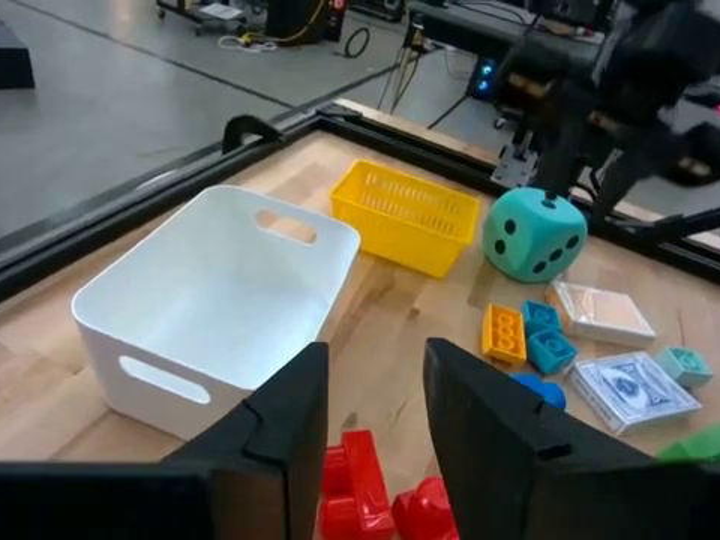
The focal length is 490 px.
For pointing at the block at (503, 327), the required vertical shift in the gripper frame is down.
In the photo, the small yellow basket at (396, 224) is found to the right of the gripper.
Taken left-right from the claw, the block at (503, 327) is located 0.143 meters right.
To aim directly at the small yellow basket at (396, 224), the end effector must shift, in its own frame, down.
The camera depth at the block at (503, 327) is 0.439 meters.
